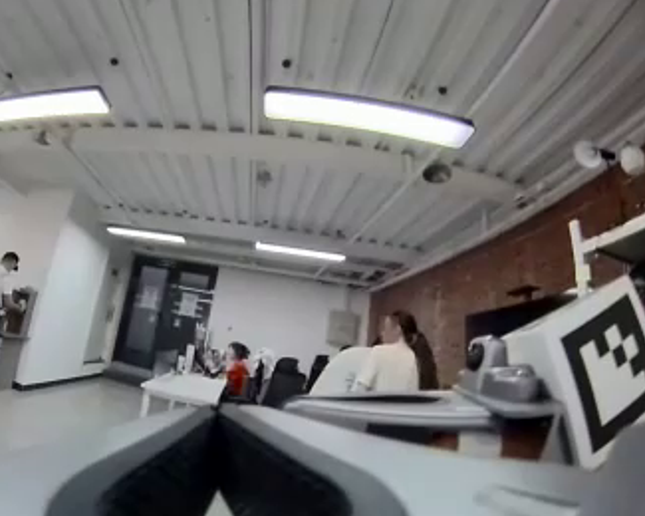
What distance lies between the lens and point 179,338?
4103mm

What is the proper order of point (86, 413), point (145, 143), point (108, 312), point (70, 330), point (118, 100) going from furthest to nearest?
point (108, 312), point (70, 330), point (86, 413), point (145, 143), point (118, 100)

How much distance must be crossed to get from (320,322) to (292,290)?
2.239 feet

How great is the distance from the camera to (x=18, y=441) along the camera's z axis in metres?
1.277

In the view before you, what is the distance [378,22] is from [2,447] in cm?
375.8

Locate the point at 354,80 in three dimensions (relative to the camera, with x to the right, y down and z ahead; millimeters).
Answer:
(266, -1143, 1883)

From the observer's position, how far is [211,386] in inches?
99.93

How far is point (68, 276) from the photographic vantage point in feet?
9.930

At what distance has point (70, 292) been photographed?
3102 millimetres

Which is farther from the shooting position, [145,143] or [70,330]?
[70,330]

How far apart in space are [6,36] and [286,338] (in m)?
4.865

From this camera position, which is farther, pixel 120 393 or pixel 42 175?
pixel 120 393

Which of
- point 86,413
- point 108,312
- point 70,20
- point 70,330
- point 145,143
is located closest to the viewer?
point 70,20

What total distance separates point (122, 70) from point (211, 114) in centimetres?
75.2

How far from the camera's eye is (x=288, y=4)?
1356 mm

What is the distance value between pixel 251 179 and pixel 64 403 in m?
3.424

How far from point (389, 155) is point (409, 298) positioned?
2.599 meters

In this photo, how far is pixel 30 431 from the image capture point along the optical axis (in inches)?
58.90

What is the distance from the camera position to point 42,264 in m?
2.596

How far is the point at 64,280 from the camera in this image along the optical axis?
9.634ft

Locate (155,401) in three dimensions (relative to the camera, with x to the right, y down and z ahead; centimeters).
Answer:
(-217.1, 205.5, 342.5)

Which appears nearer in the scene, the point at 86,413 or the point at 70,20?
the point at 70,20

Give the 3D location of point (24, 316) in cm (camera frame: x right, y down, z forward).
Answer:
(-342.8, 72.5, 231.4)
